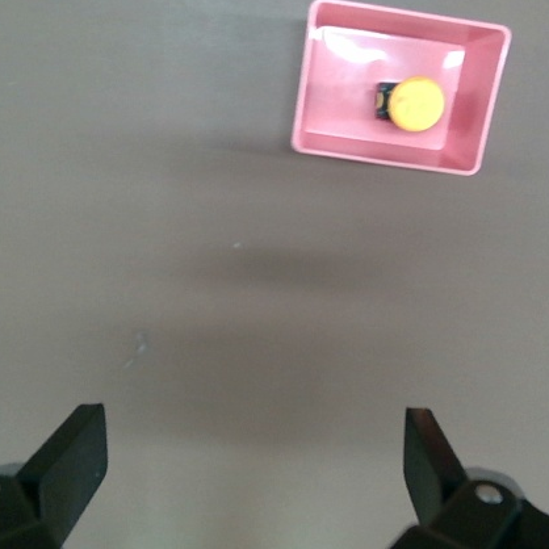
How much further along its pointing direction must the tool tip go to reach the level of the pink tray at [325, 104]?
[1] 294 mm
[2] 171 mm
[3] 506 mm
[1] 294 mm
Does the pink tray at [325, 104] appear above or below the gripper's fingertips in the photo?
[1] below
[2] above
[2] above
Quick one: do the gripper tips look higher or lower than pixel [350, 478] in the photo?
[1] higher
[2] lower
[1] higher
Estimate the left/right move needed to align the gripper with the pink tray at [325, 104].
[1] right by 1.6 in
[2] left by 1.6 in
[1] right by 1.6 in
